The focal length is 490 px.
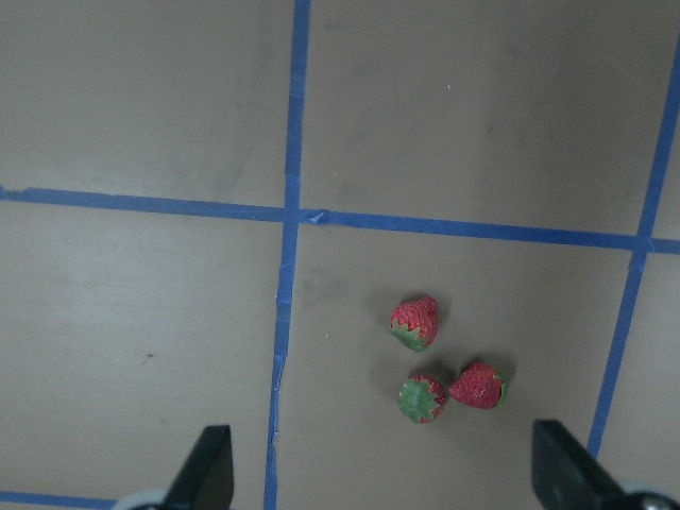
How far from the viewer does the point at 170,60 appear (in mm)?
305

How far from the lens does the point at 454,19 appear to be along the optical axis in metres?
0.300

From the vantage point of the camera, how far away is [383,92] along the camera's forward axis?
310mm

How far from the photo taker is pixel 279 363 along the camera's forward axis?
354mm

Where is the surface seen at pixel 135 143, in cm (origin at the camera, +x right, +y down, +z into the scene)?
(-13.2, -7.2, 31.7)

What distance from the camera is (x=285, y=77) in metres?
0.308

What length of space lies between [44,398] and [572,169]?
0.404 metres

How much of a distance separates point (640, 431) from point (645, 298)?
0.348ft

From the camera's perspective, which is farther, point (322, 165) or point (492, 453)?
point (492, 453)

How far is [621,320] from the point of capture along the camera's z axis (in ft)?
1.135

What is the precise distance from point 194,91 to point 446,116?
0.159 meters

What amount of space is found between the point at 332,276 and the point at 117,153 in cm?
16.1

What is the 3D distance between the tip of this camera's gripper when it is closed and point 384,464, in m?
0.237

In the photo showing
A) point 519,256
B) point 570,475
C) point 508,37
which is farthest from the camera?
point 519,256

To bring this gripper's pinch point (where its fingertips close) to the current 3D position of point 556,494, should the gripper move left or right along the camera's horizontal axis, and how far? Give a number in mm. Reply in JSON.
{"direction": "right", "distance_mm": 44}

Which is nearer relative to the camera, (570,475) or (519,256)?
(570,475)

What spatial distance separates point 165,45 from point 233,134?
66 mm

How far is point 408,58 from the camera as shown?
305mm

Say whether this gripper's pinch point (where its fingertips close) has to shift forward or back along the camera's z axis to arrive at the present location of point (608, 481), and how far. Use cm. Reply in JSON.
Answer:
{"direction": "back", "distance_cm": 4.9}

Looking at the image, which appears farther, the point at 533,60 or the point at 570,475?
the point at 533,60

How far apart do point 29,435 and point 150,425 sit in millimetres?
92

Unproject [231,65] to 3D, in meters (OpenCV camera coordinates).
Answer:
(-0.068, -0.119, 0.306)

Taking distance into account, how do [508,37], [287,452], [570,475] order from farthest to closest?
1. [287,452]
2. [508,37]
3. [570,475]

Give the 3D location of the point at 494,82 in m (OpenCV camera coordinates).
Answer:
(0.096, -0.109, 0.308)

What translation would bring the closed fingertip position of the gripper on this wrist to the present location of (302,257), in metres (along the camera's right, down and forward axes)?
(-0.039, -0.057, 0.175)

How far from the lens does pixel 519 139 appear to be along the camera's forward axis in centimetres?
31.6

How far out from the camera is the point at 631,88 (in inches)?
12.15
